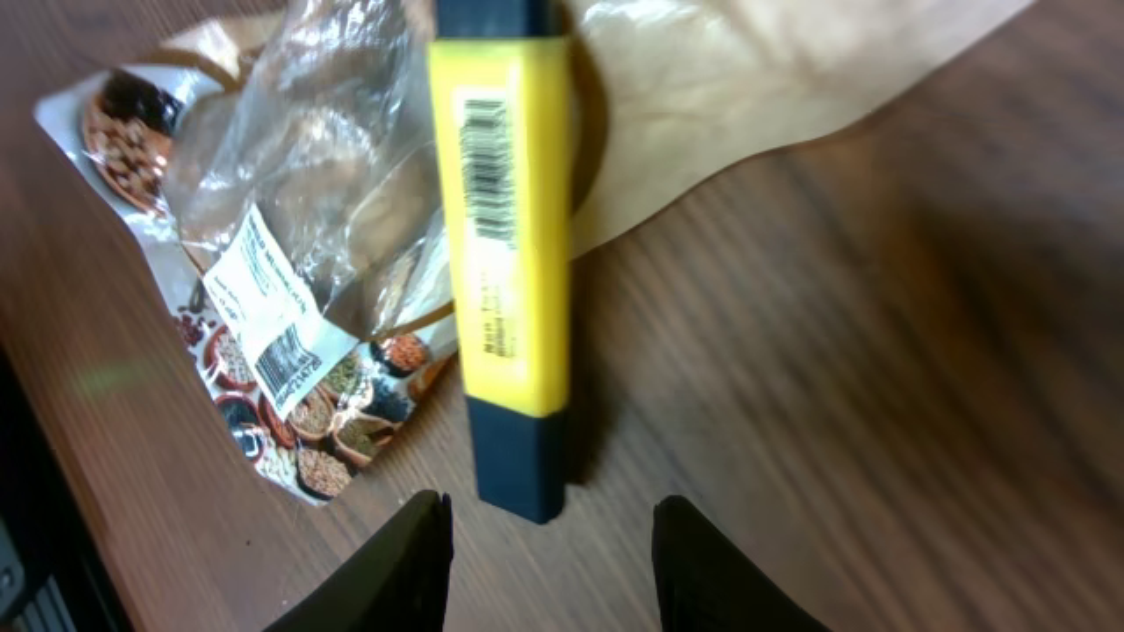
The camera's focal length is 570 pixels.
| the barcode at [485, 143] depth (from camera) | 10.8 centimetres |
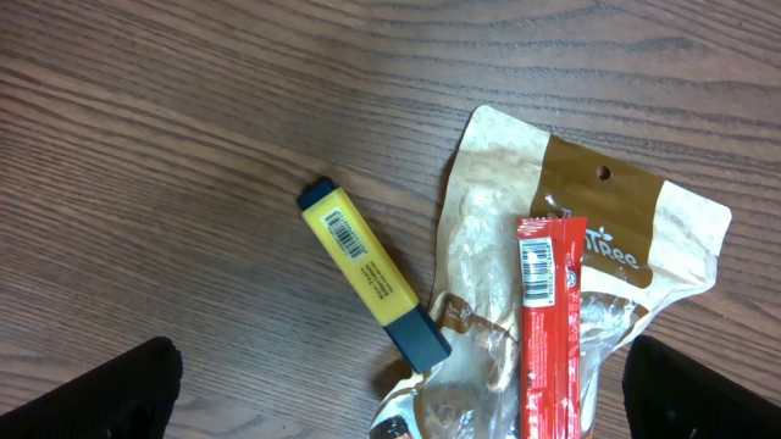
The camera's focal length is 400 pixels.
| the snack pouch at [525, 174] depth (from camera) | 20.2 centimetres |
